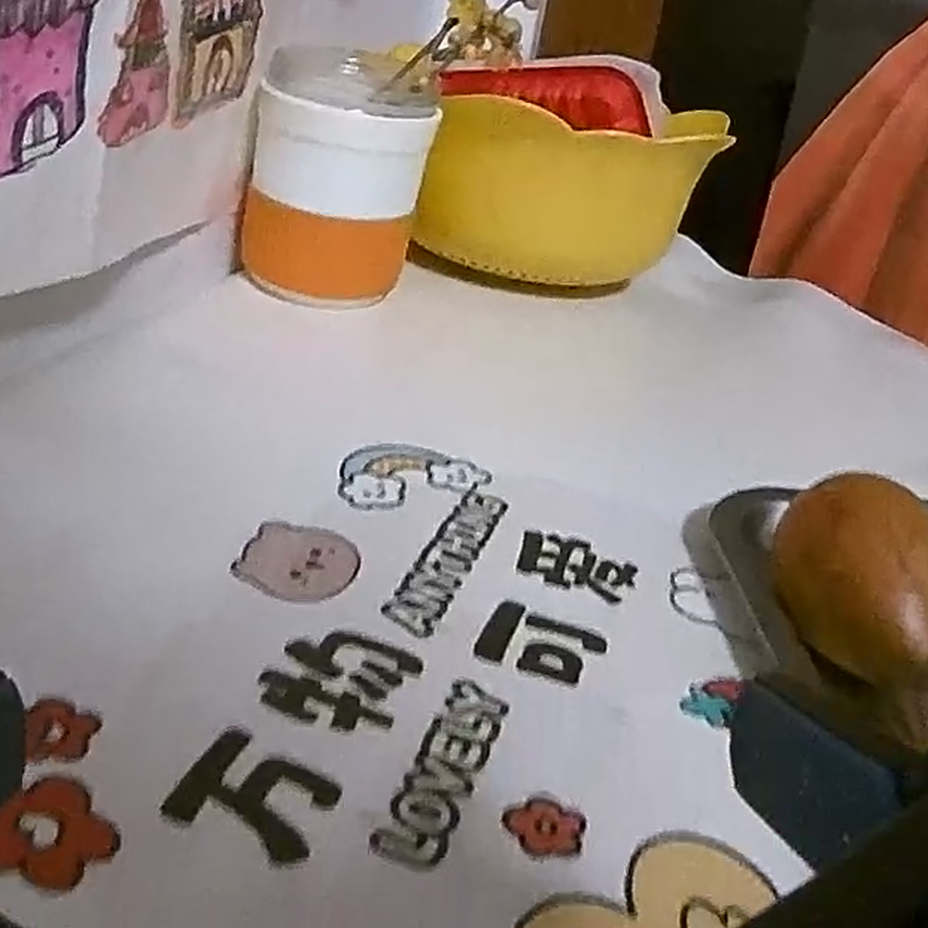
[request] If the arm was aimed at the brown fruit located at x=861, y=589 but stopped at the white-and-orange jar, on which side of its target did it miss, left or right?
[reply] Left
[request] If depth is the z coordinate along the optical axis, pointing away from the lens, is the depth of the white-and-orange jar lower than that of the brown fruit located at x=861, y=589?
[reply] No
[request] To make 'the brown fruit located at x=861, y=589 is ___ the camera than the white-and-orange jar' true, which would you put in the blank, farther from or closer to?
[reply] Closer to
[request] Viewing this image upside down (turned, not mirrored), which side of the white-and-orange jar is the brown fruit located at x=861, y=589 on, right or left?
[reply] Left
